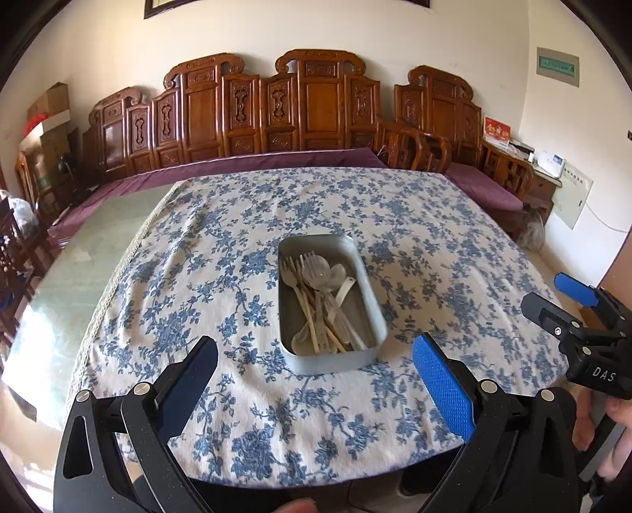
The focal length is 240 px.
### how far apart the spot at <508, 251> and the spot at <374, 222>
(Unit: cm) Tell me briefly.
Estimated: 36.3 cm.

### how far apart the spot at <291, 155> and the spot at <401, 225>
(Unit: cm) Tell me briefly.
Estimated: 90.2 cm.

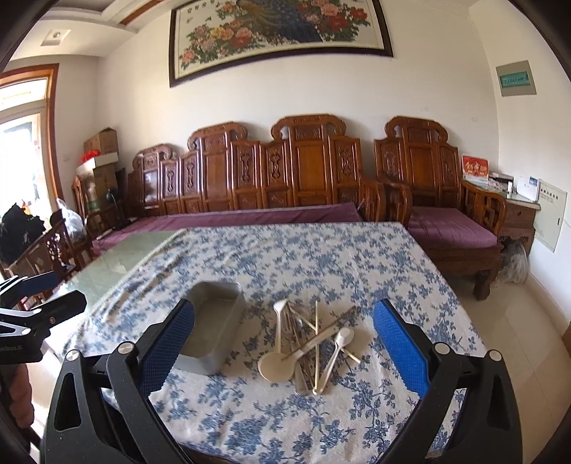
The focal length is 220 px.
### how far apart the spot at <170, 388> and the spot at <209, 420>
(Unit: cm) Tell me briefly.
Estimated: 9.7 cm.

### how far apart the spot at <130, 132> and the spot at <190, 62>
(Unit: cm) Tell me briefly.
Estimated: 91.4 cm.

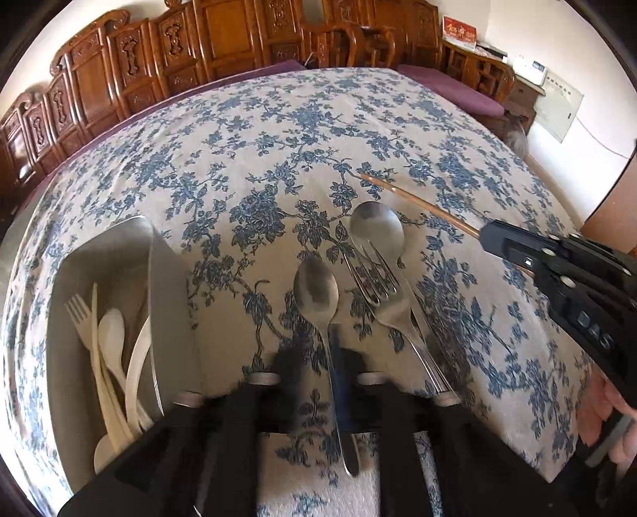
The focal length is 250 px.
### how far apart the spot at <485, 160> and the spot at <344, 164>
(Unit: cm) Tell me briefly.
Estimated: 21.3 cm.

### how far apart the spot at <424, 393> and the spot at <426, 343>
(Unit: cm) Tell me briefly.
Estimated: 3.4 cm.

